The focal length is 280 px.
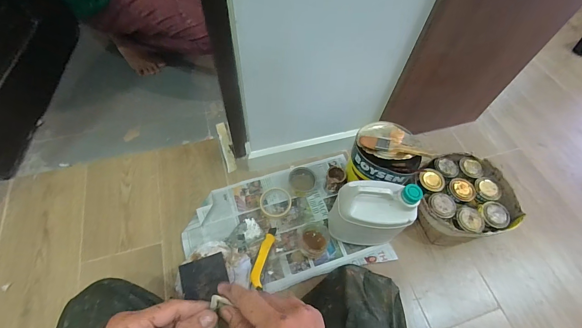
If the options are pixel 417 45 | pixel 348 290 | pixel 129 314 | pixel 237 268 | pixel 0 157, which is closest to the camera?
pixel 129 314

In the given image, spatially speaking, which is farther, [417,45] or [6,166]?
[6,166]

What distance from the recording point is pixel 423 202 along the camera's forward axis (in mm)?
740

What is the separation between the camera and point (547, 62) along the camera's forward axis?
51.81 inches

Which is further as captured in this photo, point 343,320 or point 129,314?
point 343,320

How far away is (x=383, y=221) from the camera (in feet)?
2.022

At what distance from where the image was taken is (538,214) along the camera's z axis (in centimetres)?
83.4

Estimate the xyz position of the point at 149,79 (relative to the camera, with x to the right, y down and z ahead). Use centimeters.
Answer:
(-55.2, -33.2, 111.2)

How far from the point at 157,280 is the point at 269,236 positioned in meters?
0.293

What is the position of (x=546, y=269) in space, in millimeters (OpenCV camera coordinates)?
(692, 284, 766)

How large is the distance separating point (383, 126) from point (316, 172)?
0.832 ft

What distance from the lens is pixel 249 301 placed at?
0.255 meters

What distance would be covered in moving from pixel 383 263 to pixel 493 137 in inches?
25.56

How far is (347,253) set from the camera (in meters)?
0.768

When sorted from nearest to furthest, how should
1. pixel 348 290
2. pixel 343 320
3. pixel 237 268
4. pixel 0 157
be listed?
pixel 343 320
pixel 348 290
pixel 237 268
pixel 0 157

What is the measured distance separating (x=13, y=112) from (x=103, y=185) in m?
0.339

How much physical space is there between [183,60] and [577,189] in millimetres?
1426

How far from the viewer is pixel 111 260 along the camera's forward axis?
72.2cm

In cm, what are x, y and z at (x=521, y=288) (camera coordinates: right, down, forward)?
(59.6, 32.0, 73.1)

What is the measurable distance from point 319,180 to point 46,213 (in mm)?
757

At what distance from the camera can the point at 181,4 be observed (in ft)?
2.686

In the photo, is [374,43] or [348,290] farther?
[374,43]

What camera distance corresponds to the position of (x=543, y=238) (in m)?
0.808
